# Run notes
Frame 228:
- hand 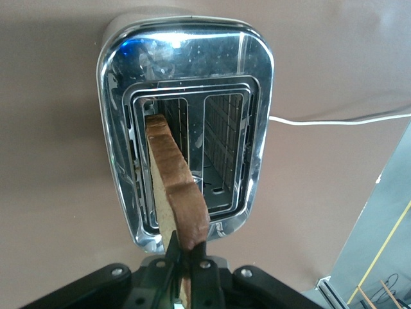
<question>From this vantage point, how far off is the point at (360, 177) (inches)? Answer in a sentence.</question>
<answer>From where the picture was taken, the point at (360, 177) is about 26.4 in away.</answer>
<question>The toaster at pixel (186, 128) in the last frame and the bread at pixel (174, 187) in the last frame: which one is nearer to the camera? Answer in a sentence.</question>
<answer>Of the toaster at pixel (186, 128) in the last frame and the bread at pixel (174, 187) in the last frame, the lower depth value goes to the bread.</answer>
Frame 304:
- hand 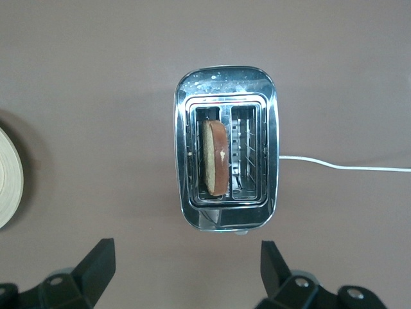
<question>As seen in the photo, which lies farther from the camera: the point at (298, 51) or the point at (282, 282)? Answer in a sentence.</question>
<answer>Between the point at (298, 51) and the point at (282, 282), the object deeper in the scene is the point at (298, 51).</answer>
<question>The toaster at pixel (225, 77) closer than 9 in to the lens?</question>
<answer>no</answer>
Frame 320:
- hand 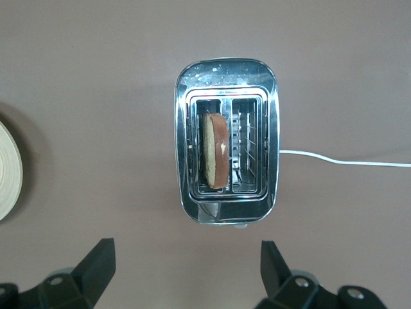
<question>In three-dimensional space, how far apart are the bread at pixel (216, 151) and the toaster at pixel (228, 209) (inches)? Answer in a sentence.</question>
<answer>The estimated distance from the toaster at pixel (228, 209) to the bread at pixel (216, 151) is 4.5 in.</answer>
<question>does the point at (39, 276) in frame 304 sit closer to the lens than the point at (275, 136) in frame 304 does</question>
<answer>no</answer>
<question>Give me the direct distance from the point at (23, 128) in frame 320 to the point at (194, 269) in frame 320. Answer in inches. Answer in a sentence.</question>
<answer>distance from the point at (23, 128) in frame 320 to the point at (194, 269) in frame 320 is roughly 20.2 in</answer>
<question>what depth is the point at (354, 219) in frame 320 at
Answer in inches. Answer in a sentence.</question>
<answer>Seen from the camera, the point at (354, 219) in frame 320 lies at a depth of 22.5 in.</answer>
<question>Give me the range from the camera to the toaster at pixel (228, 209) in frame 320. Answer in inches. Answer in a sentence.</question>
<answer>From the lens, the toaster at pixel (228, 209) in frame 320 is about 15.2 in away.</answer>
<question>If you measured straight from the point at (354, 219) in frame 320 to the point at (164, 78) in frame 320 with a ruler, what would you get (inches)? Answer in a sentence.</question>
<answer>The vector from the point at (354, 219) in frame 320 to the point at (164, 78) in frame 320 has a length of 21.2 in.</answer>
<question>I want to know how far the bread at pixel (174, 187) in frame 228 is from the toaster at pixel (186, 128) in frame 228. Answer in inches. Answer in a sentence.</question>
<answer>In the real scene, the bread at pixel (174, 187) in frame 228 and the toaster at pixel (186, 128) in frame 228 are separated by 3.5 in, point to point.</answer>
